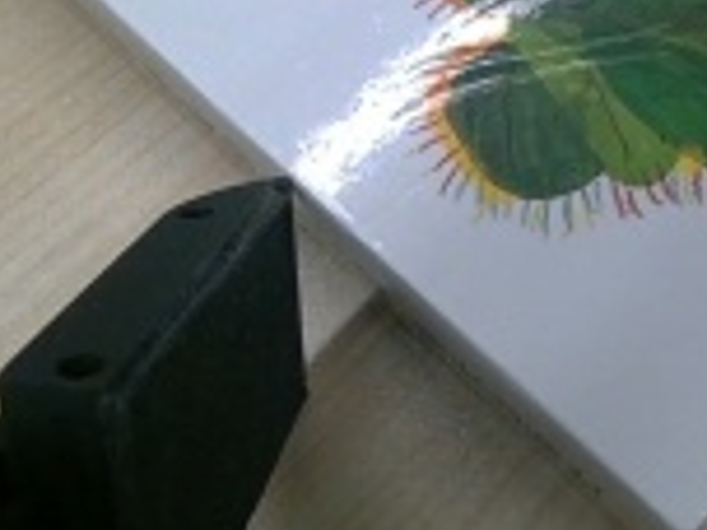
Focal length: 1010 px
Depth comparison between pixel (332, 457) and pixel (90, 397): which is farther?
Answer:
pixel (332, 457)
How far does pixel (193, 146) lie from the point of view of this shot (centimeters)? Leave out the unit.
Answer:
12.5
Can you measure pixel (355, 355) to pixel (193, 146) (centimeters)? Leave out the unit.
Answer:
3.3
